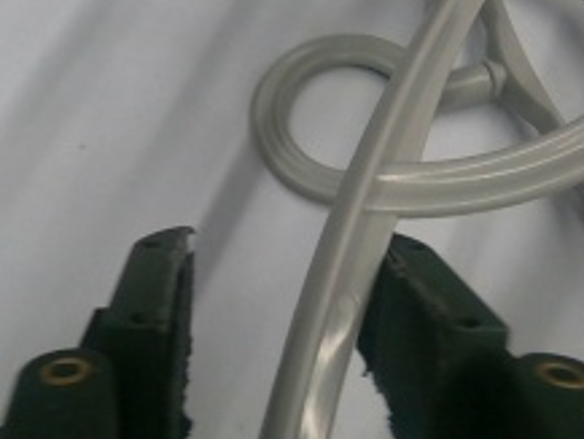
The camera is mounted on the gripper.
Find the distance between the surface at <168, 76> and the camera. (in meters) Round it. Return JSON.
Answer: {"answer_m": 0.21}
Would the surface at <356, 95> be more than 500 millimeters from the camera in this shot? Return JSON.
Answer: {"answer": false}
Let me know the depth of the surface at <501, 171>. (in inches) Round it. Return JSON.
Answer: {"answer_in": 4}
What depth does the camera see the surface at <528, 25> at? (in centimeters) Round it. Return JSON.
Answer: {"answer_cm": 23}
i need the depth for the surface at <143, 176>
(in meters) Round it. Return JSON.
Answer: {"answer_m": 0.19}
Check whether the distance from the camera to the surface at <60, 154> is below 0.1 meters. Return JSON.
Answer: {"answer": false}
